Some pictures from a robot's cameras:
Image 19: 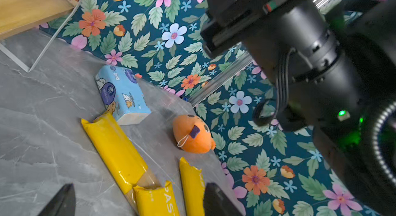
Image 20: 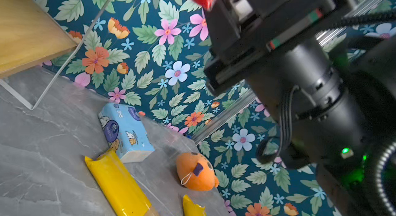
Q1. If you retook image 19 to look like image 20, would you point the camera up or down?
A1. Up.

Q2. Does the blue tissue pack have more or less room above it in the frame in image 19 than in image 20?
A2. Less.

